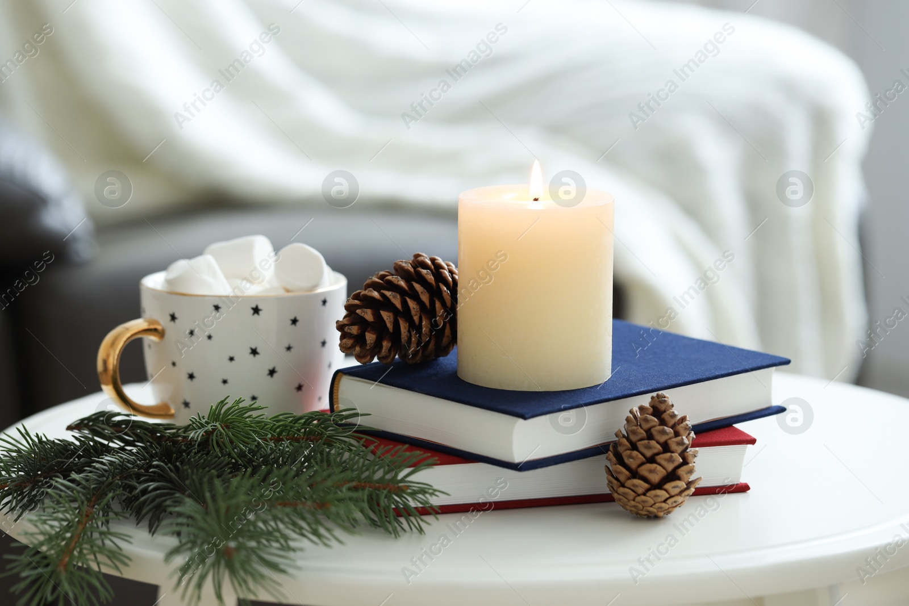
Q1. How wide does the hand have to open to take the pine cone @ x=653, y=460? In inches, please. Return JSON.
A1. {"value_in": 1.4}

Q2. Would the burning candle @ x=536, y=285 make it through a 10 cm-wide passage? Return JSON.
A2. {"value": true}

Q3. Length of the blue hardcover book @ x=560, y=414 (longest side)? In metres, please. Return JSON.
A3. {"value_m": 0.201}

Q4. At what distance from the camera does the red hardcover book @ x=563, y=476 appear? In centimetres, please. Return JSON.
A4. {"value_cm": 54.3}

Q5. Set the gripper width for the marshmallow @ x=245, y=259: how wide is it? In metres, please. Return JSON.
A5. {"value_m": 0.025}

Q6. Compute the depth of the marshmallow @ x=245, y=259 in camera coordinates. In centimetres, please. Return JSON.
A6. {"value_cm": 67.0}

